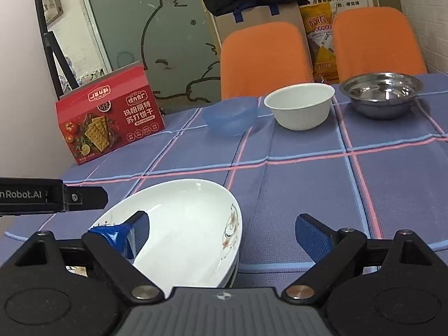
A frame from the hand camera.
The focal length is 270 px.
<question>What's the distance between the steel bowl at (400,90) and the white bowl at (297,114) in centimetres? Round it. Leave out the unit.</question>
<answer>19</answer>
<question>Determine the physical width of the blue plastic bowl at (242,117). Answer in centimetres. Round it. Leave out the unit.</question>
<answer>9</answer>
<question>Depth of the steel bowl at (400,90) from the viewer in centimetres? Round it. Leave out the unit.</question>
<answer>36</answer>
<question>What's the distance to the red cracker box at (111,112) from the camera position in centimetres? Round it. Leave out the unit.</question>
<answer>53</answer>
